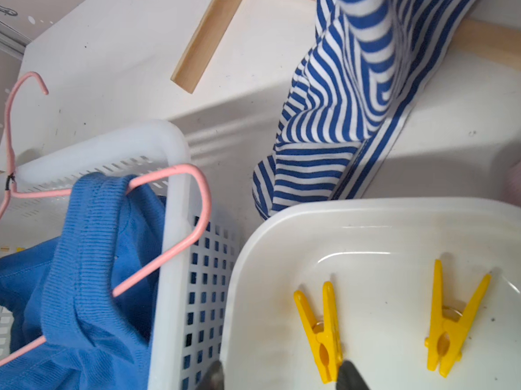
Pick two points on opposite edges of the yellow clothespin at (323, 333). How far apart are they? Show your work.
Actual span ≈ 2.1 cm
Edge pixels: (307, 338), (338, 329)
Span in the image = sqrt((338 - 307)^2 + (338 - 329)^2) = 32 px
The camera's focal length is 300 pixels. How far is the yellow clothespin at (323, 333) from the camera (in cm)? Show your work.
Depth = focal length * actual span / span in the image = 300 * 2.1 / 32 = 19.7 cm
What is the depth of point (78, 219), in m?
0.168
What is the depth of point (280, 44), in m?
0.286
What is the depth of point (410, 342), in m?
0.177
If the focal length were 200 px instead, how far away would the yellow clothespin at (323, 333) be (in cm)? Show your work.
Depth = focal length * actual span / span in the image = 200 * 2.1 / 32 = 13.1 cm
